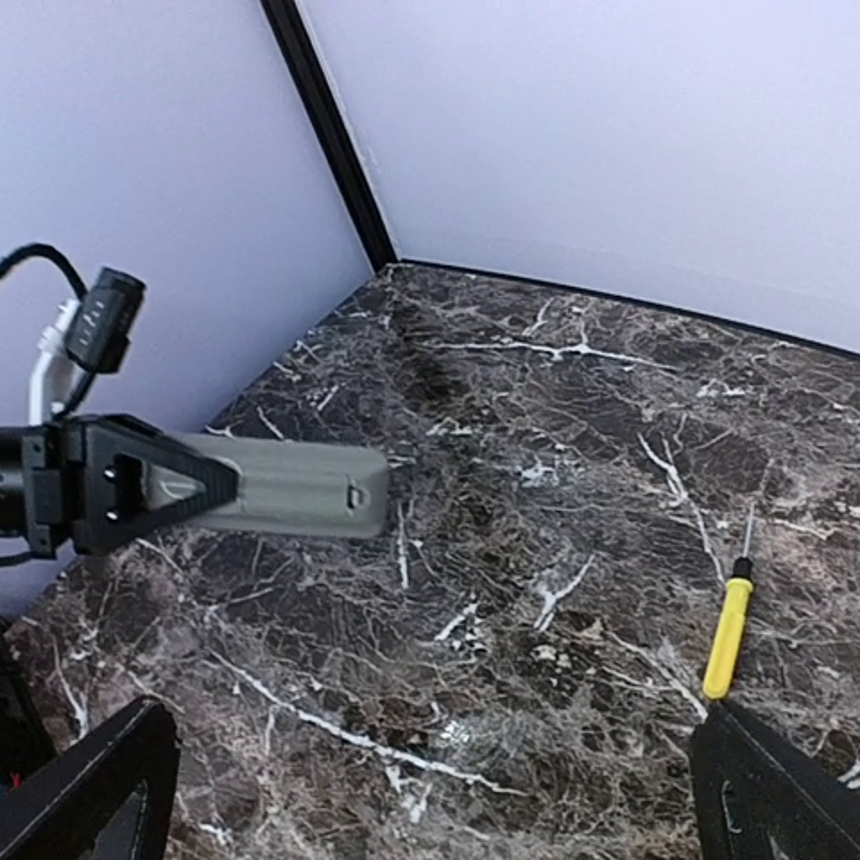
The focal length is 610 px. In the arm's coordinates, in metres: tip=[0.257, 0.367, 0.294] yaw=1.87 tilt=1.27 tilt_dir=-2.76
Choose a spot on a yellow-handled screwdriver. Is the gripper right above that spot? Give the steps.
Yellow-handled screwdriver: at (740, 586)
Going straight down, the gripper lands: below the picture
Offset right in the picture ≈ 0.136 m
Offset up in the picture ≈ 0.159 m
Picture right, in the arm's axes = (cos(yaw), sin(yaw)) = (cos(1.87), sin(1.87)) = (-0.295, 0.956)
Picture up, in the arm's axes = (-sin(yaw), cos(yaw)) = (-0.956, -0.295)
Move = offset right × picture right + offset up × picture up = 0.136 × (-0.295, 0.956) + 0.159 × (-0.956, -0.295) = (-0.192, 0.083) m
New position = tip + move = (0.257, 0.367) + (-0.192, 0.083) = (0.065, 0.450) m
Length of the move = √((-0.192)² + 0.083²) = 0.209 m
Lined up (within 0.02 m)? 0.209 ≥ 0.02, so no
